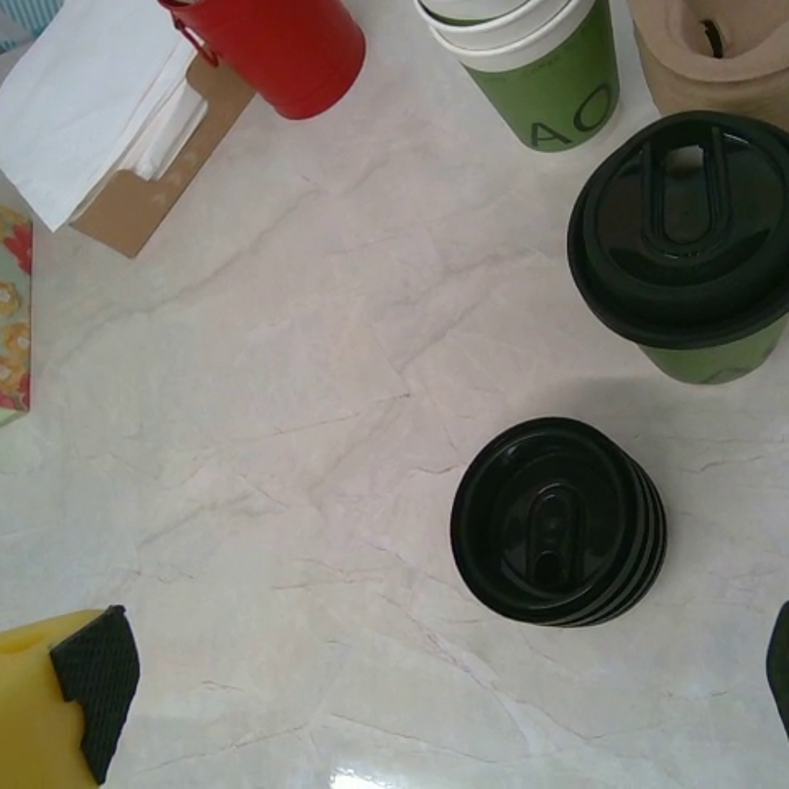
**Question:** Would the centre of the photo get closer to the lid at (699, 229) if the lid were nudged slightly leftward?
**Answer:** yes

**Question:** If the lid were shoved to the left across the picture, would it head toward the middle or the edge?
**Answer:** the middle

